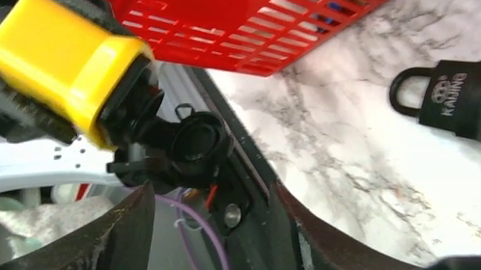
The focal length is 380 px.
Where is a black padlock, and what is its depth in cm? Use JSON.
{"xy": [467, 93], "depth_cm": 26.1}
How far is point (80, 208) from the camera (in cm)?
74.5
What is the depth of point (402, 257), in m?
0.309
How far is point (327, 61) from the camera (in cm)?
40.6
